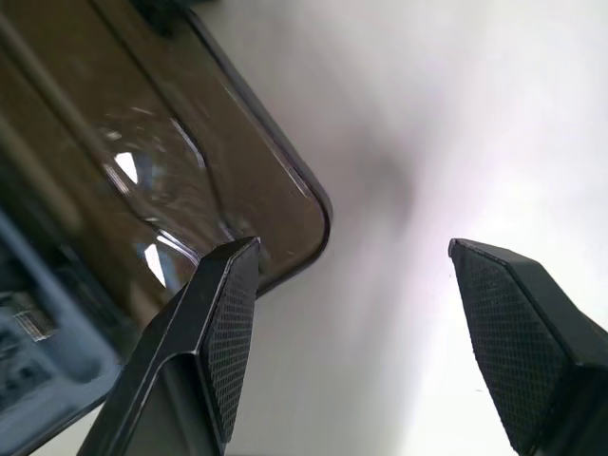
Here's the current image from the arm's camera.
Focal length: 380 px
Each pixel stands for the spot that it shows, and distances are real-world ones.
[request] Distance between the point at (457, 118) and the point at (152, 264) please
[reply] Approx. 4.5 inches
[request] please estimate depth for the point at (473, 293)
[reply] Approx. 3.5 inches
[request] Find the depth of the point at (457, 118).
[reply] Approx. 5.1 inches
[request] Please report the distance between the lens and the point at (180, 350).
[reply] Approx. 2.3 inches
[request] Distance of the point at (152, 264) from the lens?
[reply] Approx. 4.9 inches
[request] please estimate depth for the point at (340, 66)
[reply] Approx. 5.1 inches
